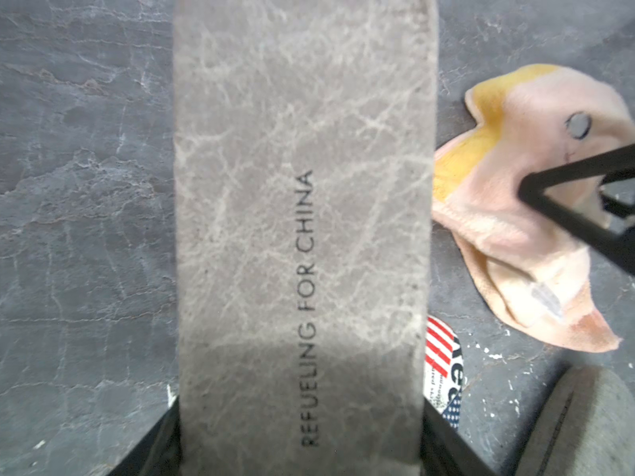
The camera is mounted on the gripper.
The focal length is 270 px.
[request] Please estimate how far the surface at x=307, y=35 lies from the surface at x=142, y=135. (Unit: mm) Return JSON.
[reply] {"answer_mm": 144}
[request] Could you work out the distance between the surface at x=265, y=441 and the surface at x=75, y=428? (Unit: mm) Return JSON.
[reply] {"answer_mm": 131}
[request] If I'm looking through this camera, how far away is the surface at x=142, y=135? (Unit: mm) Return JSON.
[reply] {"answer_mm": 160}
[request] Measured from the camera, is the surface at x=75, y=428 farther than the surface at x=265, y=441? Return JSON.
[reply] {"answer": true}
